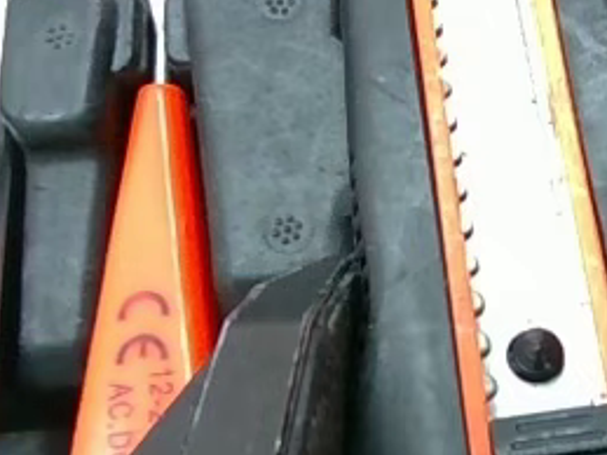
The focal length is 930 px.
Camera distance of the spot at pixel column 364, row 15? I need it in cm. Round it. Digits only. 11
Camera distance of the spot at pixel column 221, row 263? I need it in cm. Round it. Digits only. 11
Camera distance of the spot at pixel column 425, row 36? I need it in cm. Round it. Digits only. 11
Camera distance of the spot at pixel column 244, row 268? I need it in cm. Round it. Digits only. 10
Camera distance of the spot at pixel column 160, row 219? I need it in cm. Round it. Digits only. 11
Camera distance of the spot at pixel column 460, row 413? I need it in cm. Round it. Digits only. 8
